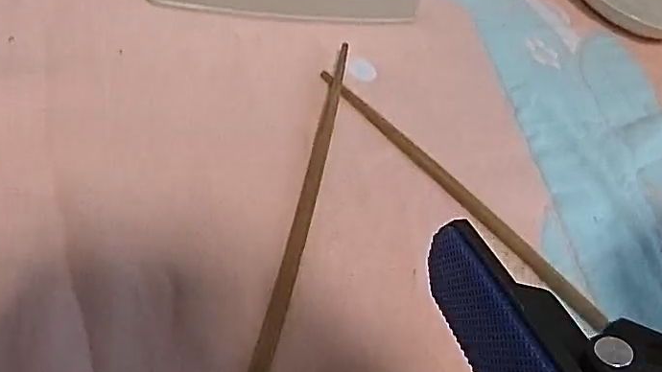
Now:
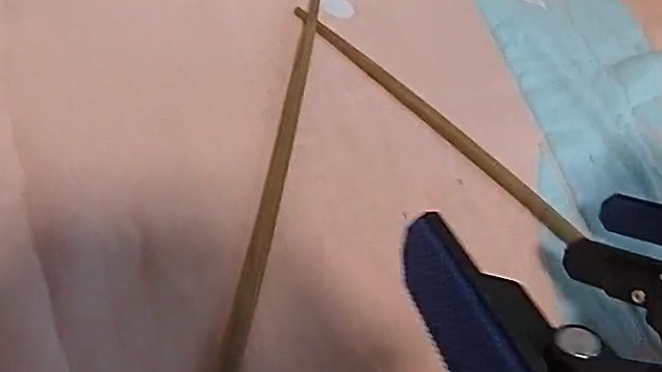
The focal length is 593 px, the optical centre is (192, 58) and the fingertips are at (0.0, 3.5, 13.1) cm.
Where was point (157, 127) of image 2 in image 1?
[190, 186]
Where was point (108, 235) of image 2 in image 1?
[143, 290]
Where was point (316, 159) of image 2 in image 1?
[334, 219]
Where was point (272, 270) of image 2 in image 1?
[290, 323]
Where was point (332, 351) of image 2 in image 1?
out of view
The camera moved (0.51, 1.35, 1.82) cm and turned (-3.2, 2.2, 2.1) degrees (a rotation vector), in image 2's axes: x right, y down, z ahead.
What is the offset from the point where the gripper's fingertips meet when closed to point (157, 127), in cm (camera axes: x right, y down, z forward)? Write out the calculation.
Same point in image 1: (190, 186)
Lens distortion: small
Without the rotation = (190, 186) rotated by (3.2, -2.2, -2.1) degrees = (171, 152)
Parallax in y = 152 − 127 = 25 px
Pixels from centre = 152 − 58 = 94 px
Depth = (focal length × move down − pixels from centre × move ahead) ÷ parallax = (593 × 1.35 − 94 × 1.82) ÷ 25 = (800.55 − 171.08) ÷ 25 = 629.47 ÷ 25 = 25.2 cm
Right of the camera = (x − centre x) × depth ÷ focal length = (157 − 192) × 25.2 ÷ 593 = -1.5 cm
Down from the camera = (y − centre y) × depth ÷ focal length = (127 − 58) × 25.2 ÷ 593 = 2.9 cm
From the fingertips = (right, down, depth) − fingertips = (-1.5, 2.9, 25.2) − (0.0, 3.5, 13.1) = (-1.5, -0.6, 12.1) cm
Between the fingers? no
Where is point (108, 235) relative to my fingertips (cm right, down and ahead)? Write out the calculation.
Same point in image 1: (143, 290)
Lens distortion: large, but it has little effect on this depth
Without the rotation = (143, 290) rotated by (3.2, -2.2, -2.1) degrees = (129, 255)
Parallax in x = 129 − 108 = 21 px
Pixels from centre = 129 − 192 = -63 px
Depth = (focal length × move right − pixels from centre × move ahead) ÷ parallax = (593 × 0.51 − (-63) × 1.82) ÷ 21 = (302.43 − (-114.66)) ÷ 21 = 417.09 ÷ 21 = 19.9 cm
Right of the camera ≈ -2.9 cm
Down from the camera ≈ 6.2 cm
From the fingertips = (right, down, depth) − fingertips = (-2.9, 6.2, 19.9) − (0.0, 3.5, 13.1) = (-2.9, 2.7, 6.8) cm
Between the fingers? no
